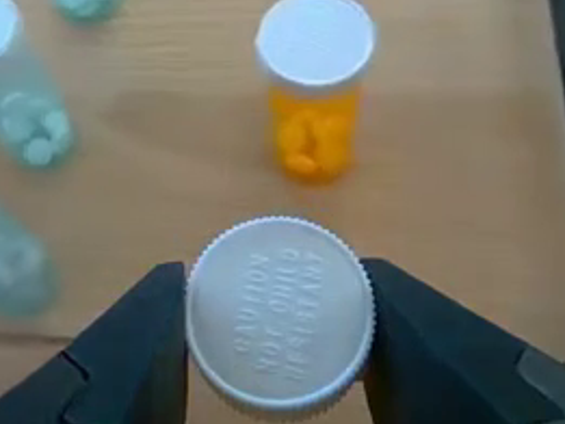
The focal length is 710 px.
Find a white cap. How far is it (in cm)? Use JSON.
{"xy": [280, 312], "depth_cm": 9.6}
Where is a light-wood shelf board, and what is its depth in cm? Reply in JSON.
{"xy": [159, 104], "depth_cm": 23.2}
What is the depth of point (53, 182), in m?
0.224
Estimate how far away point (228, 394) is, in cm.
9.4
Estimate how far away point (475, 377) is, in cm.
7.0
